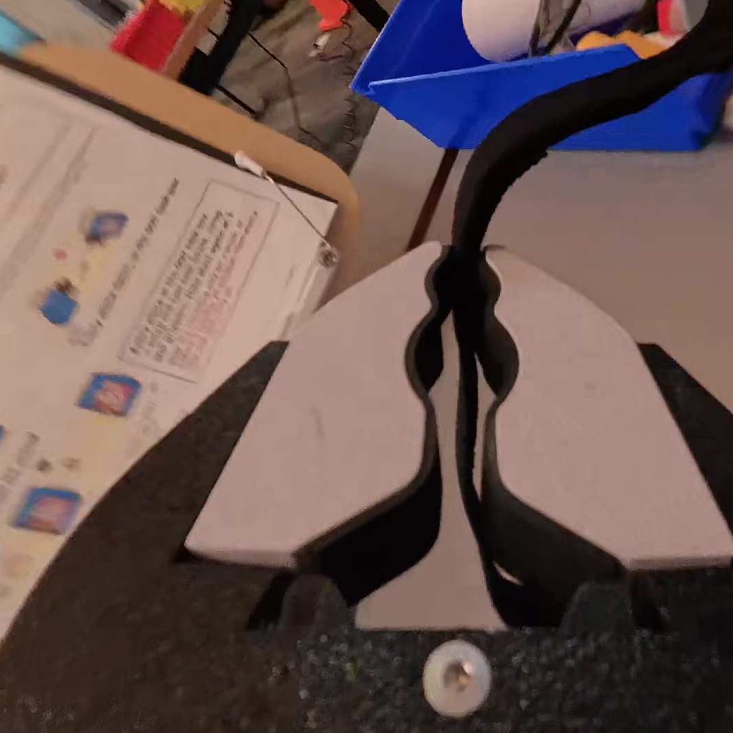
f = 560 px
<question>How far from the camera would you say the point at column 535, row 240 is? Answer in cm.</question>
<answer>37.3 centimeters.</answer>
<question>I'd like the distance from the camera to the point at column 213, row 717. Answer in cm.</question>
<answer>5.4 centimeters.</answer>
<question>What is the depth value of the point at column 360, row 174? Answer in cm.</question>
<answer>60.9 centimeters.</answer>
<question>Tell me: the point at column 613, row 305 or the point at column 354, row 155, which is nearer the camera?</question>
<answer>The point at column 613, row 305.</answer>
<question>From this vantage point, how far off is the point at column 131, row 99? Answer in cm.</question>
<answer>36.9 centimeters.</answer>
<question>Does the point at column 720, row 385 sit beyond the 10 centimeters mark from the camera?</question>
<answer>Yes.</answer>
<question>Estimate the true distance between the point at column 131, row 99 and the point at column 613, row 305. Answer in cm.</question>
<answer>33.1 centimeters.</answer>
